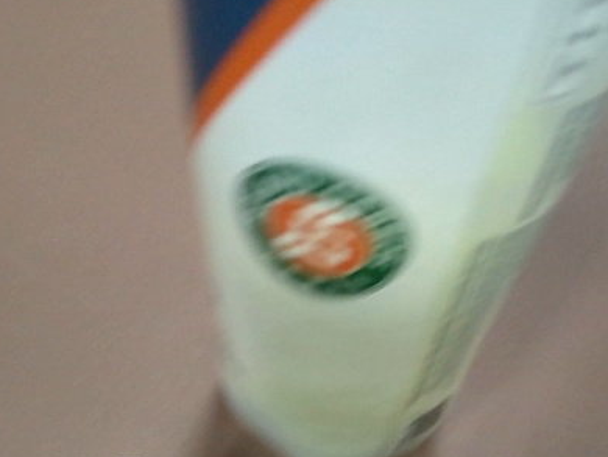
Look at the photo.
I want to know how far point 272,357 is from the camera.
That's 0.145 m.
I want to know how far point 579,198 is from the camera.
That's 0.274 m.
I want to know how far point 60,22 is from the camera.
That's 0.344 m.
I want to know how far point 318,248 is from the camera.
That's 0.110 m.
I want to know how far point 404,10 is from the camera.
That's 0.079 m.
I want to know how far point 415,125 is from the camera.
That's 0.089 m.
